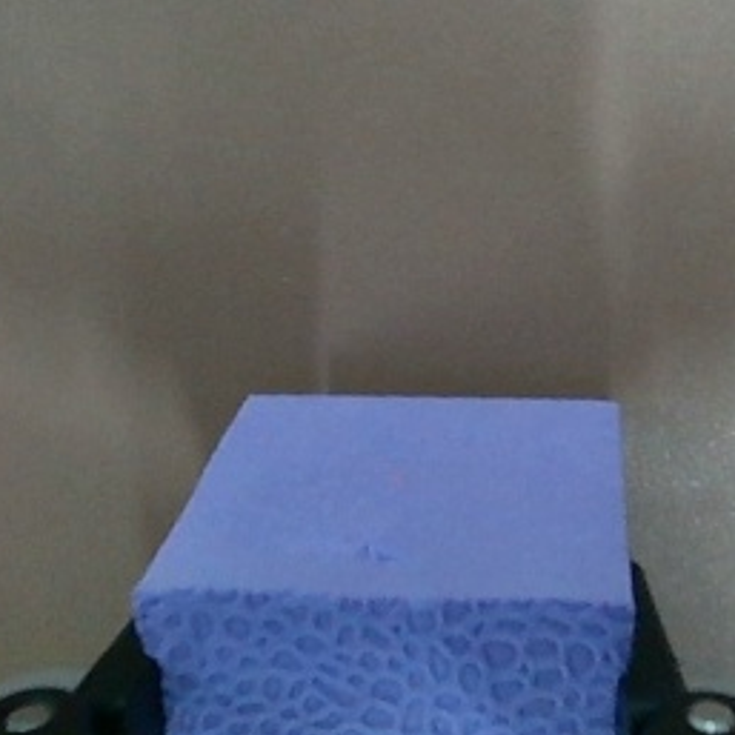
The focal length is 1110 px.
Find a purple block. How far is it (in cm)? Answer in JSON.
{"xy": [387, 590], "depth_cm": 12.2}
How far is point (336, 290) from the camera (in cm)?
18.5
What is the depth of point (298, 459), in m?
0.153
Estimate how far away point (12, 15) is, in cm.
18.0
